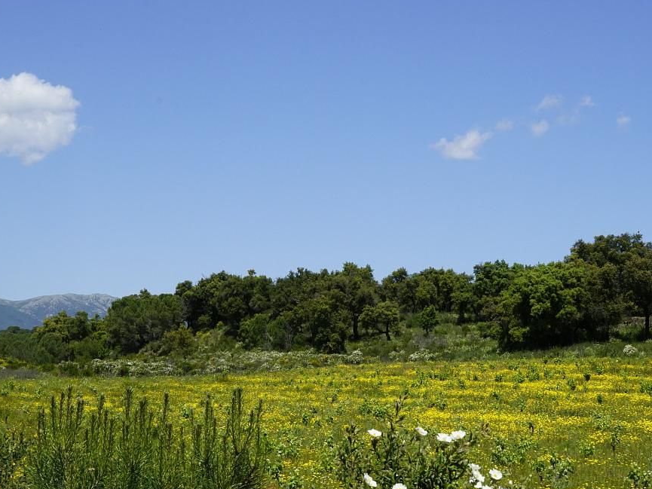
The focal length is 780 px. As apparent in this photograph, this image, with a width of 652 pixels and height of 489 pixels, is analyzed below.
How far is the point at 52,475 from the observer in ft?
17.9

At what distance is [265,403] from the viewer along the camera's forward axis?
2844 centimetres

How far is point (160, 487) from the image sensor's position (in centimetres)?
552

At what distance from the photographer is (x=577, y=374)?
37.9 m

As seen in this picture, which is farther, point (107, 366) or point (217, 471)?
point (107, 366)

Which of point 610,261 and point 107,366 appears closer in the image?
point 107,366

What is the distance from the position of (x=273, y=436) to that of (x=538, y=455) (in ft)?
22.1

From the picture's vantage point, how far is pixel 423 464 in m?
4.95

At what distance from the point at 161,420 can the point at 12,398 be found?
97.3ft

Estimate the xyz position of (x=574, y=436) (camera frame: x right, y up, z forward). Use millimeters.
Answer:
(6542, -5064, 20056)

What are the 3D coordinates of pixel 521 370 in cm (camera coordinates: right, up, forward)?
(1053, -681, 4135)

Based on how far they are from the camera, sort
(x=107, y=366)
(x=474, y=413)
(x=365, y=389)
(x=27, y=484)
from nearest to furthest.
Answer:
(x=27, y=484) < (x=474, y=413) < (x=365, y=389) < (x=107, y=366)

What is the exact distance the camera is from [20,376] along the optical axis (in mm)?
50849

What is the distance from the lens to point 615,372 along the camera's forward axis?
38.0 meters

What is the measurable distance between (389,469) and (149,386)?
35.8 m

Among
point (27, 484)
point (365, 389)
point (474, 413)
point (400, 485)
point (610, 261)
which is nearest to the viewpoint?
point (400, 485)

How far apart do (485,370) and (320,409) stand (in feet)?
57.7

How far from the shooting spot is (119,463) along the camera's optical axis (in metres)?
5.48

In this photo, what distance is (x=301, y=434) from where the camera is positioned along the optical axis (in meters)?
21.3

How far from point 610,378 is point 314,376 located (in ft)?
53.1

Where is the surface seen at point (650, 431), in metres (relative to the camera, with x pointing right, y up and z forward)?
(8.80, -5.07, 20.63)

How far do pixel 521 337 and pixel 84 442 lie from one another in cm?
5993

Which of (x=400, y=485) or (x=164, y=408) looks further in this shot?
(x=164, y=408)
